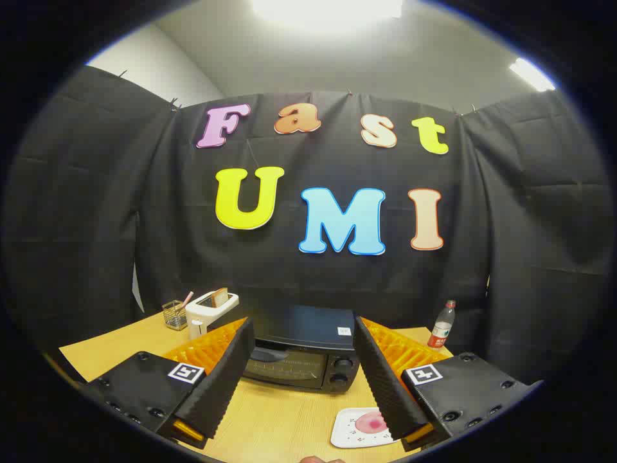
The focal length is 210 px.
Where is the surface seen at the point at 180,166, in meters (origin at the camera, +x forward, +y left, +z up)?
(0.886, 0.673, 0.397)

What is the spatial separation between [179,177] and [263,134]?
0.496 metres

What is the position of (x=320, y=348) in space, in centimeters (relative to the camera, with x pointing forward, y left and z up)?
(33.2, -2.2, -25.3)

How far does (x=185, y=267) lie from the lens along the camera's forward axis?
84.0 cm

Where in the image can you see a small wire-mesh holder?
[174,315]

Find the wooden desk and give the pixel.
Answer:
[279, 418]

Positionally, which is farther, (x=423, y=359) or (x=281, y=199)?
(x=281, y=199)

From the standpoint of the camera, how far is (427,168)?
2.645ft

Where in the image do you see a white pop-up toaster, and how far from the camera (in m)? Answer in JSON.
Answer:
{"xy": [208, 312], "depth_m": 0.494}

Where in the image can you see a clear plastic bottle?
(441, 326)

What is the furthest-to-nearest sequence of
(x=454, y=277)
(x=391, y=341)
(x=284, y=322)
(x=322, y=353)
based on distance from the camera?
(x=454, y=277), (x=284, y=322), (x=322, y=353), (x=391, y=341)

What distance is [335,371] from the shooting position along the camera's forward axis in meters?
0.314

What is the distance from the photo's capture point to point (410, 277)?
77.4cm

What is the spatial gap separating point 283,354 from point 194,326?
1.066 ft

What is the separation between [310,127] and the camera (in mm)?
869

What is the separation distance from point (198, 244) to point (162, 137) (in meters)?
0.850

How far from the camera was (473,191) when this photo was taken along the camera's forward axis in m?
0.753

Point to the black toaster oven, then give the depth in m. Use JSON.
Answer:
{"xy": [301, 350], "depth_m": 0.330}

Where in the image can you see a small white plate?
(351, 434)

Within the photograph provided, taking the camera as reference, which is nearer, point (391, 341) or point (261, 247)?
point (391, 341)

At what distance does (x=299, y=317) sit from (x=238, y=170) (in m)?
0.746

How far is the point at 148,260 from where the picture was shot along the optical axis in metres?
0.850

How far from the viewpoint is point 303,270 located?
80.9cm
